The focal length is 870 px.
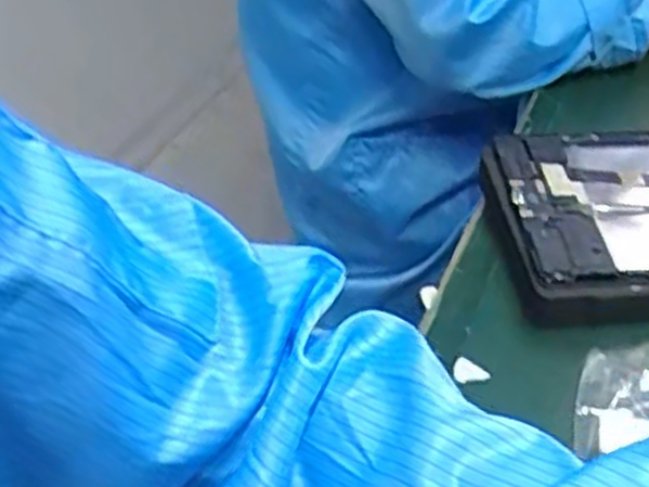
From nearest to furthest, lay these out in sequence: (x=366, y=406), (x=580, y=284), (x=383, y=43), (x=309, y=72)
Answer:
1. (x=366, y=406)
2. (x=580, y=284)
3. (x=383, y=43)
4. (x=309, y=72)

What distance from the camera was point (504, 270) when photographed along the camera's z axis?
1.619ft

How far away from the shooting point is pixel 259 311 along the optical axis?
1.066 ft

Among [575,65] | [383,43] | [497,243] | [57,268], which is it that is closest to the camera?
[57,268]

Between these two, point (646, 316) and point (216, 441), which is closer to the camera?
point (216, 441)

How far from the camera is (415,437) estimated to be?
296mm

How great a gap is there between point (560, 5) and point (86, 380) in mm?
524

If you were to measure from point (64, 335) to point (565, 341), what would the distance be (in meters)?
0.283

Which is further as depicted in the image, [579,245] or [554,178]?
[554,178]

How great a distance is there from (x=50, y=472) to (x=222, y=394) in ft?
0.210

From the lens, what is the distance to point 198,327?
1.041 ft

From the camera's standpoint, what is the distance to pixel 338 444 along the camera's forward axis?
307 mm

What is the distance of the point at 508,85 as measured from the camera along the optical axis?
684 millimetres

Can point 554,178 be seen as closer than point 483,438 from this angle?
No

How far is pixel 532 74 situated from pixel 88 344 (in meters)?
0.486

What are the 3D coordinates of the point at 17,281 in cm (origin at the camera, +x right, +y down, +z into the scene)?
(-8.7, 1.1, 26.6)

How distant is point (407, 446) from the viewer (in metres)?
0.295

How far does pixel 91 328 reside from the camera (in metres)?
0.279

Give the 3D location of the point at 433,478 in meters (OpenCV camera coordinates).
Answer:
(0.036, 0.078, 0.284)

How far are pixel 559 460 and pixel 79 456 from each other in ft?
0.533

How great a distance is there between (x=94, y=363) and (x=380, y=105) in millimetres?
572

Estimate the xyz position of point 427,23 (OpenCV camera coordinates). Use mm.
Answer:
(80, -167, 672)

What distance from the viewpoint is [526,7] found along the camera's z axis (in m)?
0.637
